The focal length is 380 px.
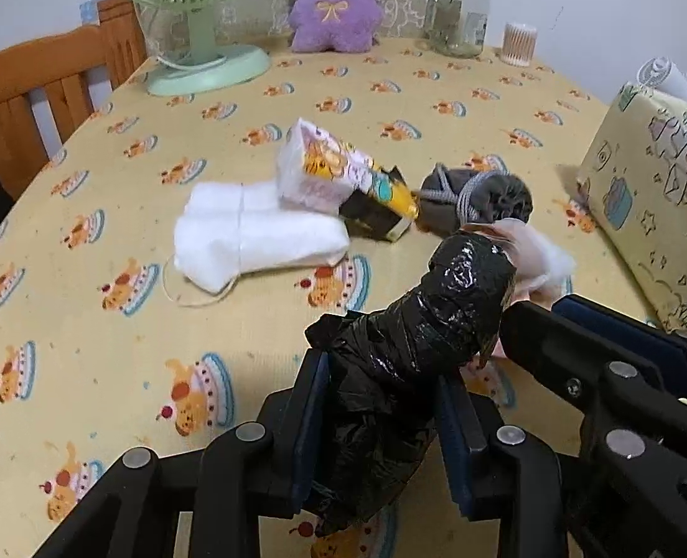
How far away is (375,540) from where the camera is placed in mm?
110

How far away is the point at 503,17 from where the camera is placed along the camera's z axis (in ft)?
1.778

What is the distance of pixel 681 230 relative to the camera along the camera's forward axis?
0.143 m

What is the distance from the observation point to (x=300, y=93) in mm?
375

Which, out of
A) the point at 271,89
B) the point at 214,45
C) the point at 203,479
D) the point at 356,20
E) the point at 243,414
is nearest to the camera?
the point at 203,479

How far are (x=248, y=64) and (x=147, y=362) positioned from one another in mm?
406

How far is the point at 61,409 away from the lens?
0.137 m

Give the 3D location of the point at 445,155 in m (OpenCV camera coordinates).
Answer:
(0.079, -0.097, 0.281)

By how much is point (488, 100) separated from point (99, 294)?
1.345ft

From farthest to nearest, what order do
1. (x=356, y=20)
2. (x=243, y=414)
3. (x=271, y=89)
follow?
(x=356, y=20)
(x=271, y=89)
(x=243, y=414)

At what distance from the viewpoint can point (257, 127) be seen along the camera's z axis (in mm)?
317

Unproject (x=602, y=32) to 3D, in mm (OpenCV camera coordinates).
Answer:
(534, -517, 540)

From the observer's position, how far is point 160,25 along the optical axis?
1.651 feet

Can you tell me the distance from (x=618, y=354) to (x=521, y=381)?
0.087 metres

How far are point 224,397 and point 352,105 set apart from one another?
30.1cm

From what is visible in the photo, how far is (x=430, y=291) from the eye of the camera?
10.3 cm

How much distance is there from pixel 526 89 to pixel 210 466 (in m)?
0.526

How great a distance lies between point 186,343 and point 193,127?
0.243 meters

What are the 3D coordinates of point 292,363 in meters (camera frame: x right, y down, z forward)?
(-0.022, 0.036, 0.162)

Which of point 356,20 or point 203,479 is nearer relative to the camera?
point 203,479

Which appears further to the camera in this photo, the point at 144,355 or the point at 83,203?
the point at 83,203

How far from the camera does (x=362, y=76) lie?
41.3 cm

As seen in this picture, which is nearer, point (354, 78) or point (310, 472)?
point (310, 472)
